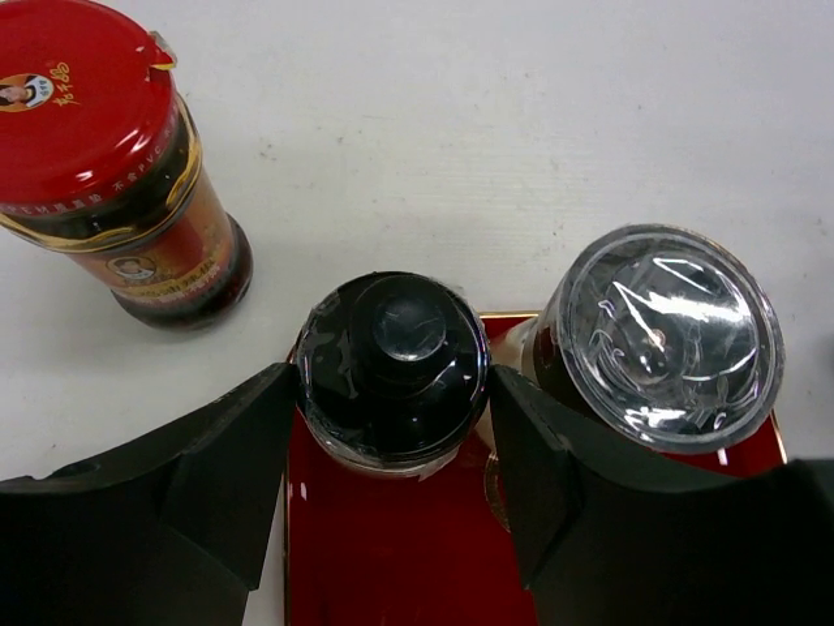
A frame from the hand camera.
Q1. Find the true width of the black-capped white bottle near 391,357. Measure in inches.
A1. Probably around 2.0 inches.

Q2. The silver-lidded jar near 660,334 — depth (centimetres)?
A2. That's 13.1 centimetres.

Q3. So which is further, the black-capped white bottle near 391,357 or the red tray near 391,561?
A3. The red tray is more distant.

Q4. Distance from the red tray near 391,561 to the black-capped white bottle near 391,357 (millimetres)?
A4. Just about 159 millimetres.

